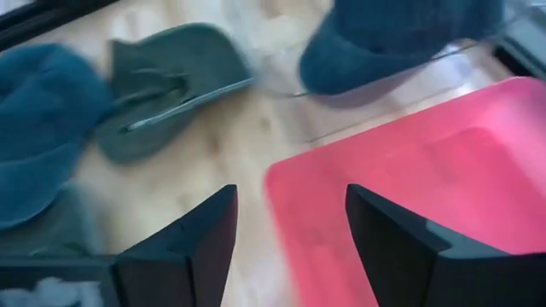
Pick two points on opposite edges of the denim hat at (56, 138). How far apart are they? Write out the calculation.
Actual span ≈ 19.4 cm
Endpoints: (56, 44), (56, 193)
Span in pixels = 193 − 44 = 149 px
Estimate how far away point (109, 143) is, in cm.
34.8
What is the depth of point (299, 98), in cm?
34.7
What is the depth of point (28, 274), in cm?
3.5
